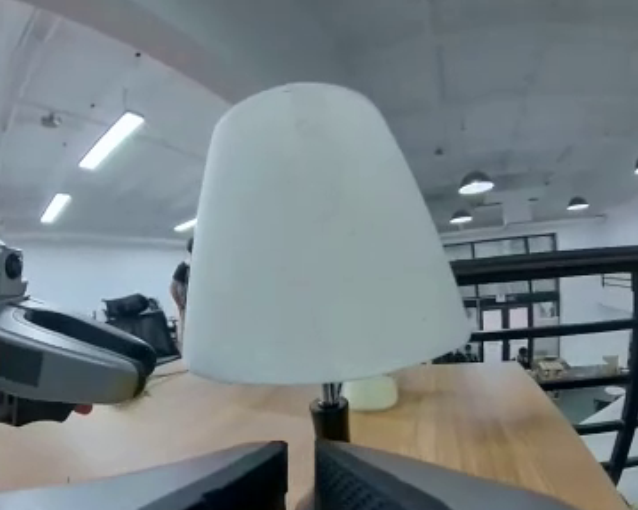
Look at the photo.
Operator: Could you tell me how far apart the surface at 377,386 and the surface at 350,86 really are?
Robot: 13.9 ft
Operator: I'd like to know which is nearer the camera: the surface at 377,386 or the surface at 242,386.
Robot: the surface at 377,386
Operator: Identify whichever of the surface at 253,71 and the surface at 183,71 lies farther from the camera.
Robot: the surface at 253,71
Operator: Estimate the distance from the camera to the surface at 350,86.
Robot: 12.2 ft
